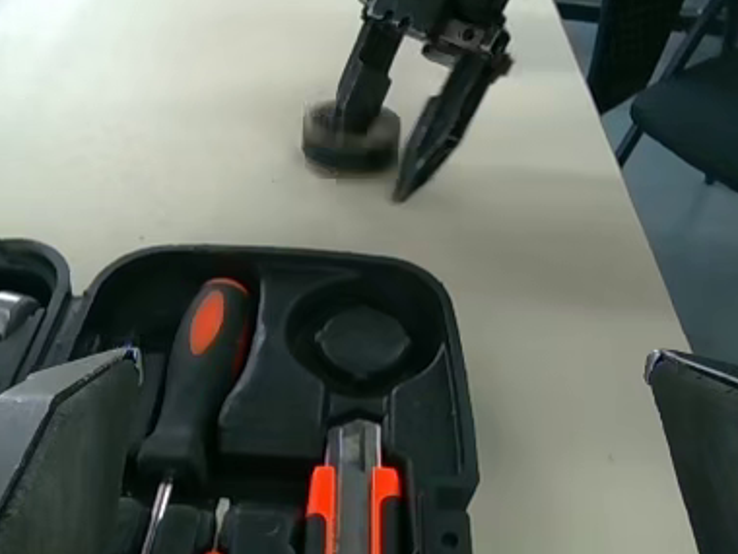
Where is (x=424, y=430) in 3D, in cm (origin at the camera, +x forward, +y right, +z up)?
(24.9, 1.8, -5.0)

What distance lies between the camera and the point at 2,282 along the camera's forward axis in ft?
0.99

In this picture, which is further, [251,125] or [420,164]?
[251,125]

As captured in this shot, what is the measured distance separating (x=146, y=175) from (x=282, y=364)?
0.17 m

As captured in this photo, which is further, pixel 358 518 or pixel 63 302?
pixel 63 302

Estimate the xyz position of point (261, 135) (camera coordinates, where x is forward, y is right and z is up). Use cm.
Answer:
(41.9, -5.8, 7.6)

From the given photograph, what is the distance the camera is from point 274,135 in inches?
16.49

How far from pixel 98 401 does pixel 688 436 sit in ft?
0.23

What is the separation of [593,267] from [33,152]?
0.29m

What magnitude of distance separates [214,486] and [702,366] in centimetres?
18.7

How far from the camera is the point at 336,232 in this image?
360mm

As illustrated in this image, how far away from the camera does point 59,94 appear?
0.45 meters

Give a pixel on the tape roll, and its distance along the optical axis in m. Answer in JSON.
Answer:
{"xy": [350, 137], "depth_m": 0.390}

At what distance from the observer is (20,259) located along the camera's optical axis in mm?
303

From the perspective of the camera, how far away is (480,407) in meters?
0.29

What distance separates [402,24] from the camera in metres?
0.35

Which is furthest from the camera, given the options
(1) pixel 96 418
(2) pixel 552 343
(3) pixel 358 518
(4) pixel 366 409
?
(2) pixel 552 343

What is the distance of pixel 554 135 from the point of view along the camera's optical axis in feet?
1.38
